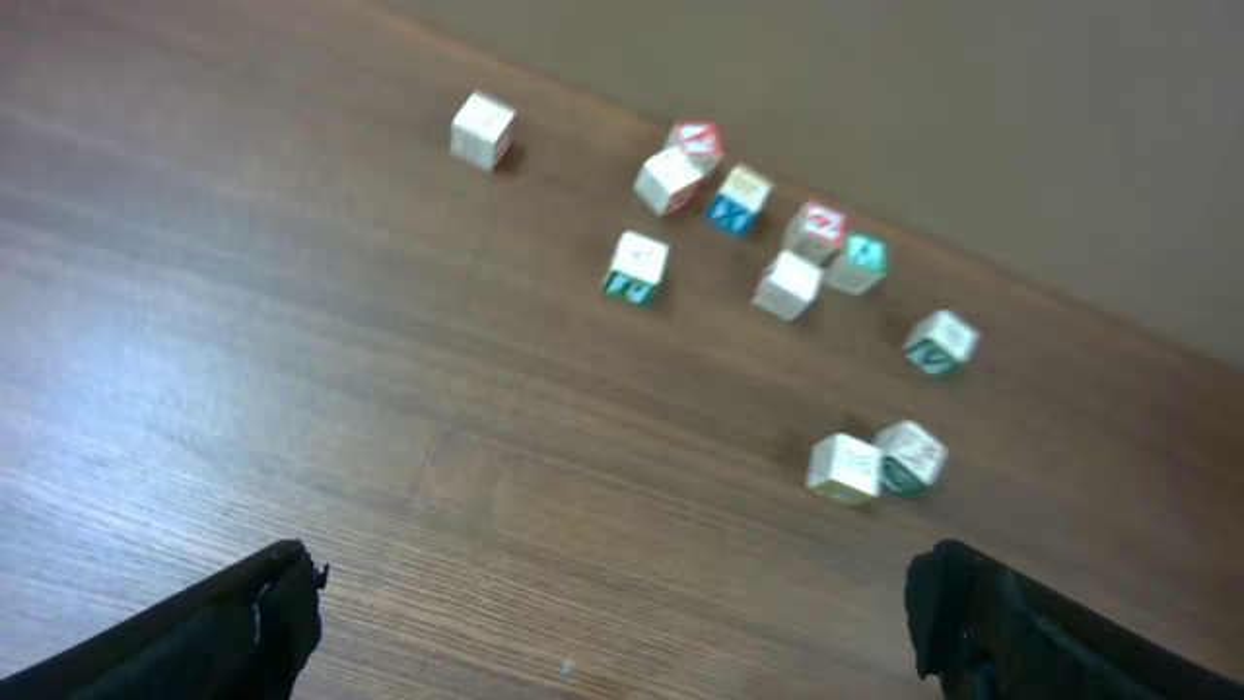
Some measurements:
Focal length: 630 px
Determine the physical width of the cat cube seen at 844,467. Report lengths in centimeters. approximately 4.0 centimeters
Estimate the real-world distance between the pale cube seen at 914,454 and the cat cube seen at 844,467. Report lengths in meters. approximately 0.050 meters
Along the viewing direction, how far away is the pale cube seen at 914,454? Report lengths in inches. approximately 15.0 inches
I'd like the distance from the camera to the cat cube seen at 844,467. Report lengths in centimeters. approximately 36.7 centimeters
